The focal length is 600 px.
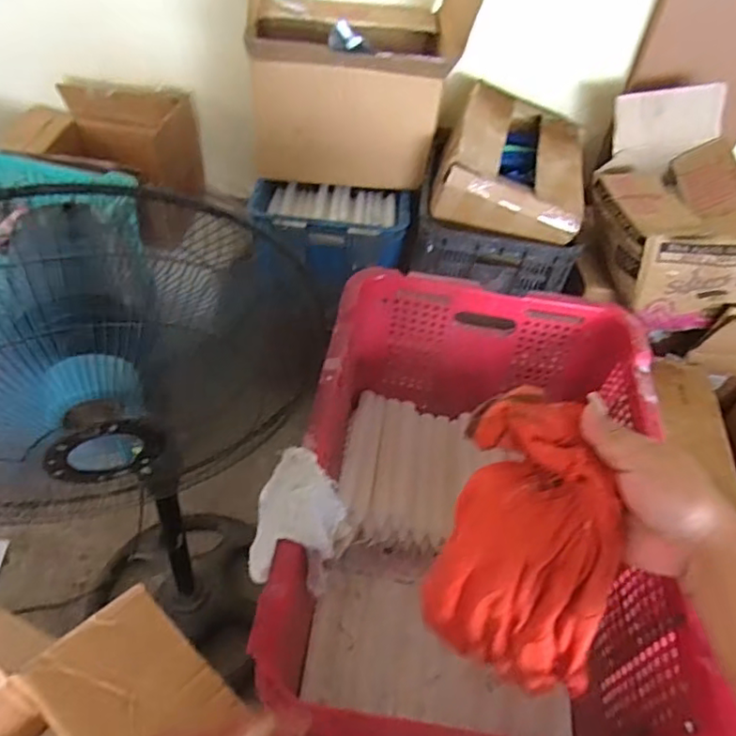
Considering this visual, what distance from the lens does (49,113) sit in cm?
191.7

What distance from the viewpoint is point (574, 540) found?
39.5 cm

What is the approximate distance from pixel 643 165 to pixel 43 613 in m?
1.795

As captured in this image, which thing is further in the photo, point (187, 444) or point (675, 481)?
point (187, 444)

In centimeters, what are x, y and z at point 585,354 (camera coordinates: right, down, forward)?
(28.2, -1.8, 78.5)

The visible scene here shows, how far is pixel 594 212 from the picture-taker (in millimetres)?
1520

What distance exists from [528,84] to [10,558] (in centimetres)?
185.3

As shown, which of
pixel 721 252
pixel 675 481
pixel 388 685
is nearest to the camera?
pixel 675 481

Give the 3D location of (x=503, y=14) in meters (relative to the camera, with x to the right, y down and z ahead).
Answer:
(0.384, -1.001, 1.712)

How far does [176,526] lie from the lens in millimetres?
1077

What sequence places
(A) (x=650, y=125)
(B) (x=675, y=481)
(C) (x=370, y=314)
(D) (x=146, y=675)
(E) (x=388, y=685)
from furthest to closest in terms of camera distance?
(A) (x=650, y=125), (C) (x=370, y=314), (E) (x=388, y=685), (D) (x=146, y=675), (B) (x=675, y=481)

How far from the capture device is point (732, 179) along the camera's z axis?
1513 mm

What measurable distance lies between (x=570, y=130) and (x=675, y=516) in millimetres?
1445

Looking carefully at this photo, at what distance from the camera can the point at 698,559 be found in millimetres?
348

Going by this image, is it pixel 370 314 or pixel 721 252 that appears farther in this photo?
pixel 721 252

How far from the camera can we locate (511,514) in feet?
1.403

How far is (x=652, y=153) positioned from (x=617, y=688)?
1.397m

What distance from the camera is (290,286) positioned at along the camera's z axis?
1.582 m

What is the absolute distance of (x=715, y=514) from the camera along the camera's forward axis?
0.344 m

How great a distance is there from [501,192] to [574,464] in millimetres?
1043

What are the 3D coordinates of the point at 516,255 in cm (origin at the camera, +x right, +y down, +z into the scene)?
(33.6, -25.4, 136.6)

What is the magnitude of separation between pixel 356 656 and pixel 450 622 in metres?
0.276

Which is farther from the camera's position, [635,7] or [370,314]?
[635,7]
